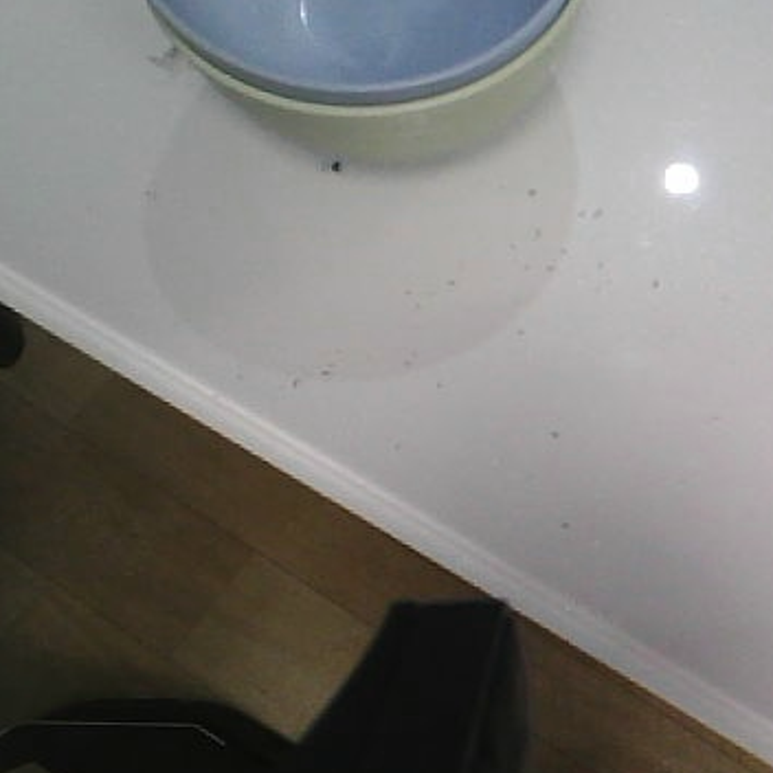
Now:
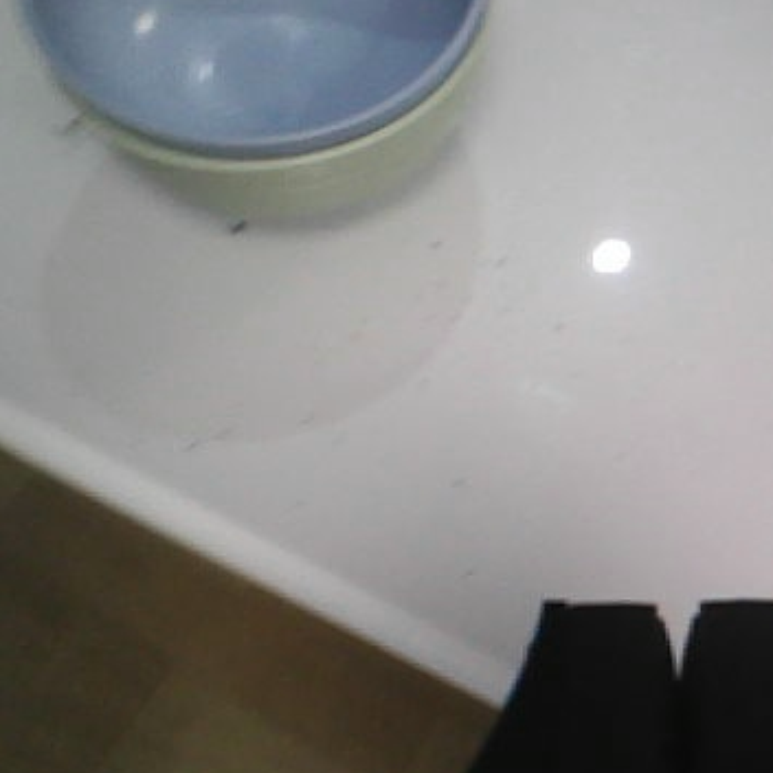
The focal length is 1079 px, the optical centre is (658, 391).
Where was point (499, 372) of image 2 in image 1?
[590, 327]
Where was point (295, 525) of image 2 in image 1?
[390, 473]
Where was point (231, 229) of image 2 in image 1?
[328, 168]
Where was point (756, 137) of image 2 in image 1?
out of view
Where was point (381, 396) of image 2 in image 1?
[473, 347]
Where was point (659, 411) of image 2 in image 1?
[748, 374]
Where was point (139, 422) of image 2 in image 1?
[242, 363]
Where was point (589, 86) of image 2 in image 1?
[690, 27]
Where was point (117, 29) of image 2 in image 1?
out of view
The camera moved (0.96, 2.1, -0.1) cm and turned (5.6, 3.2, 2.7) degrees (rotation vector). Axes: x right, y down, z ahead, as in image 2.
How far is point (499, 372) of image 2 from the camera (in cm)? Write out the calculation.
Match in image 1: (590, 327)
Lens distortion: small
Without the rotation = (590, 327) rotated by (-5.6, -3.2, -2.7) degrees = (529, 437)
Parallax in y = 437 − 372 = 65 px
Pixels from centre = 437 − 391 = 46 px
Depth = (focal length × move down − pixels from centre × move ahead) / parallax = (1079 × 2.1 − 46 × (-0.1)) / 65 = (2265.9 − (-4.6)) / 65 = 2270.5 / 65 = 34.9 cm
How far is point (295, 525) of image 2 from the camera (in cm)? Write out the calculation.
Match in image 1: (390, 473)
Lens distortion: small
Without the rotation = (390, 473) rotated by (-5.6, -3.2, -2.7) degrees = (328, 597)
Parallax in y = 597 − 525 = 72 px
Pixels from centre = 597 − 391 = 206 px
Depth = (focal length × move down − pixels from centre × move ahead) / parallax = (1079 × 2.1 − 206 × (-0.1)) / 72 = (2265.9 − (-20.6)) / 72 = 2286.5 / 72 = 31.8 cm
